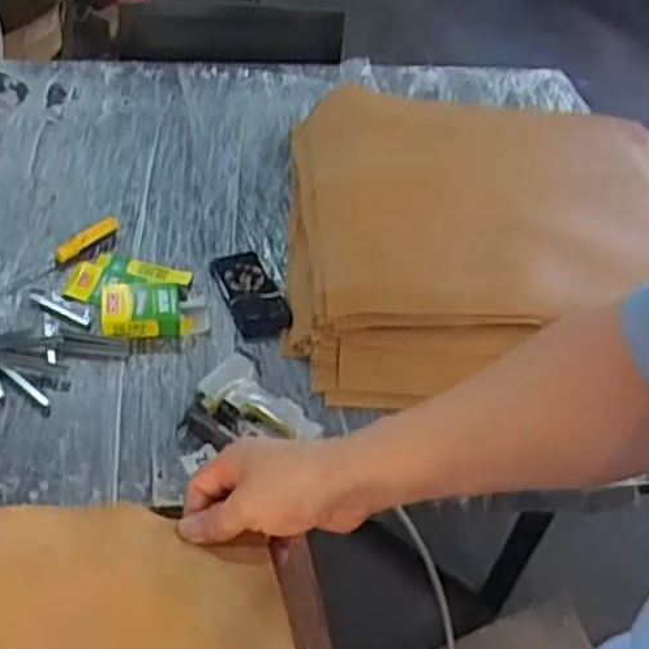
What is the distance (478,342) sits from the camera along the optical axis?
1.22 m

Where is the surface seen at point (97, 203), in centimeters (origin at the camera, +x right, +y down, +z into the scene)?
(-37.5, -19.9, 140.4)

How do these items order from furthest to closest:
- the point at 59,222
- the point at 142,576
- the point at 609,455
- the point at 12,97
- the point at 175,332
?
1. the point at 12,97
2. the point at 59,222
3. the point at 175,332
4. the point at 142,576
5. the point at 609,455

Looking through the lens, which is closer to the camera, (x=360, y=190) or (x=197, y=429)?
(x=197, y=429)

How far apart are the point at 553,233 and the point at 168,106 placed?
0.75 m

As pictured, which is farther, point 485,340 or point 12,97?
point 12,97

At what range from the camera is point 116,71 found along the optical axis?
1724 mm

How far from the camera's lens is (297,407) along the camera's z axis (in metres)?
1.14

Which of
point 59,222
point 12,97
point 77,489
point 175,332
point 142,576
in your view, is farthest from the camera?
point 12,97

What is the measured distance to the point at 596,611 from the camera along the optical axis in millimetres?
1713

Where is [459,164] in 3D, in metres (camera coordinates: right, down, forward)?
(0.213, -0.254, 1.400)

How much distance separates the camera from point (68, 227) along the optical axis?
1.36 meters

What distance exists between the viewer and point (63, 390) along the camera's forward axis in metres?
1.11

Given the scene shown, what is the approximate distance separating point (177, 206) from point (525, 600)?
1007mm

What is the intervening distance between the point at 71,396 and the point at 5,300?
0.710 ft

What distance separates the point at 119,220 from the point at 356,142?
1.288 feet

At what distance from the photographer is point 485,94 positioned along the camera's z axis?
1806 mm

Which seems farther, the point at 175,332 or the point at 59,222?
the point at 59,222

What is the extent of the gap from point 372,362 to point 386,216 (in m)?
0.24

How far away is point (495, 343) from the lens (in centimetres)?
122.2

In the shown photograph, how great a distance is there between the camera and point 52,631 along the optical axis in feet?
1.74

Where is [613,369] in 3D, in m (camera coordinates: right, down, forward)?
(0.152, 0.023, 0.478)

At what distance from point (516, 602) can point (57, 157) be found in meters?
1.20
